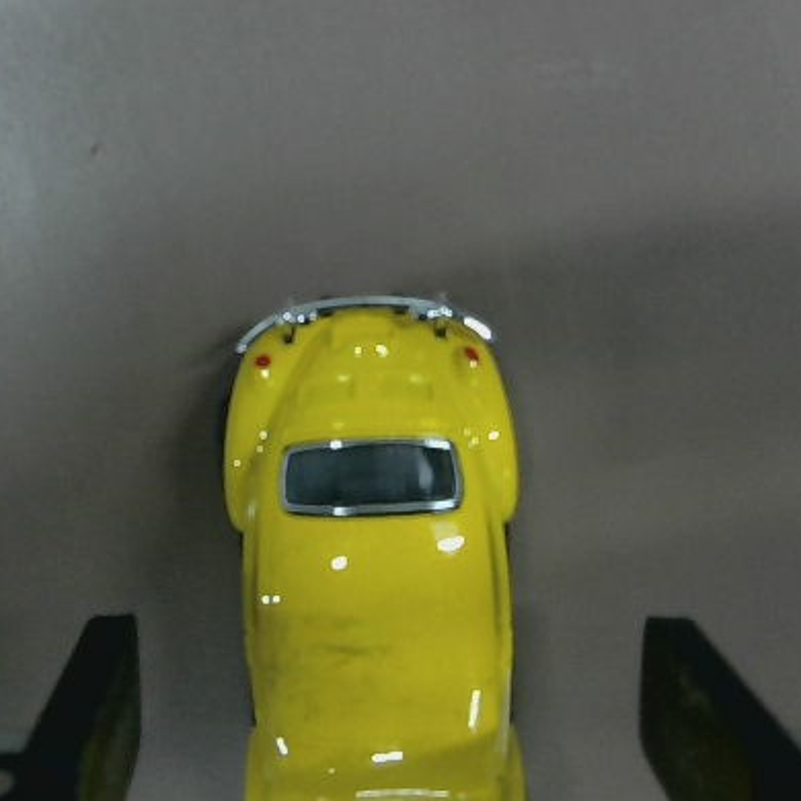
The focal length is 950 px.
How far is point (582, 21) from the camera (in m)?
0.159
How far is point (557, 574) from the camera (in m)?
0.175
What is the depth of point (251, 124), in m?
0.165
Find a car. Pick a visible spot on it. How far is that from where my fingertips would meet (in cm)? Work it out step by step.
Where the fingertips would meet: at (383, 652), depth: about 16.0 cm
Car: at (370, 461), depth: about 14.0 cm
Forward = object depth - fingertip depth = 14.0 - 16.0 = -2.0 cm
Right of the fingertips: about -0.3 cm
Down from the fingertips: about -3.6 cm
Distance = sqrt(forward^2 + right^2 + down^2) = sqrt((-2.0)^2 + (-0.3)^2 + (-3.6)^2) = 4.1 cm
